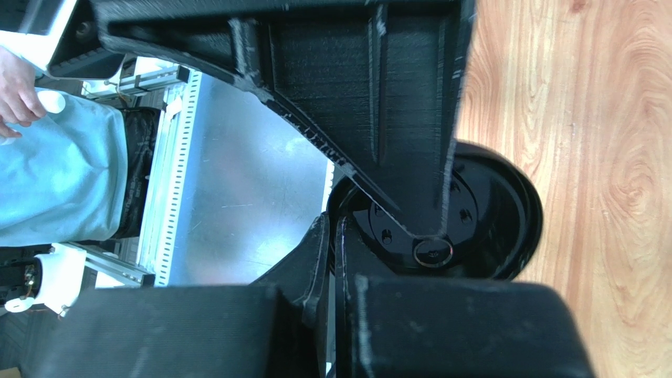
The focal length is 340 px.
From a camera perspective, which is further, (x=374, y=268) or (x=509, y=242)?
(x=509, y=242)

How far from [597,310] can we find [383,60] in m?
0.340

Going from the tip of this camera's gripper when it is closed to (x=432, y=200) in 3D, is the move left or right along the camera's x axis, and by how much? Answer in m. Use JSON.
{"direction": "right", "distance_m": 0.037}

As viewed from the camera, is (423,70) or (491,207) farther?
(491,207)

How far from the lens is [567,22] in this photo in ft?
1.148

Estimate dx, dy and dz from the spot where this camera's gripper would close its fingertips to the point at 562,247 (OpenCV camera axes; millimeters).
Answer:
(224, 41, 175)

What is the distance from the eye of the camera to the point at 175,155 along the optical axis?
2.265ft

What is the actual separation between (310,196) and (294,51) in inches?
15.69

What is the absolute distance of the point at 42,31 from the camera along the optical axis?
114mm

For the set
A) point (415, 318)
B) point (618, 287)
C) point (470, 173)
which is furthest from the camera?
point (618, 287)

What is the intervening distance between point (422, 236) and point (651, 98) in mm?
327

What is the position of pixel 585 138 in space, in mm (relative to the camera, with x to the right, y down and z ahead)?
(248, -48, 327)

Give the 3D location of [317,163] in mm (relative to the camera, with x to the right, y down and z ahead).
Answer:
(-21, -35, 491)

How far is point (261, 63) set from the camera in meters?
0.093

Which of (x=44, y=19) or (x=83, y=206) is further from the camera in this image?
(x=83, y=206)

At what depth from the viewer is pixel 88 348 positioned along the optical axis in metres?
0.030

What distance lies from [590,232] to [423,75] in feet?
1.027

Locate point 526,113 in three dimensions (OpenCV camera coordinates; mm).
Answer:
(208, -79, 358)

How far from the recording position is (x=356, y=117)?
10.6cm

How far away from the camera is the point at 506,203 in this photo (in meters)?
0.135

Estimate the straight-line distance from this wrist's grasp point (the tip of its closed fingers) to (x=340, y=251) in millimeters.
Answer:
45

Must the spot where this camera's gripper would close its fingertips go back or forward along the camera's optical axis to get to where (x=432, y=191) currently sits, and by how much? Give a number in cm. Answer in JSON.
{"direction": "back", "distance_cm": 2.9}

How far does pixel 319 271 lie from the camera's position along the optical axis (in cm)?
9.0

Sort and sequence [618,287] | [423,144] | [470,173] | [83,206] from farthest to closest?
[83,206], [618,287], [470,173], [423,144]

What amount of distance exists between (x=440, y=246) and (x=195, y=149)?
0.604 metres

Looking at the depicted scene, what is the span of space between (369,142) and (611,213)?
31.7 centimetres

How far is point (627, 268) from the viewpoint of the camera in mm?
297
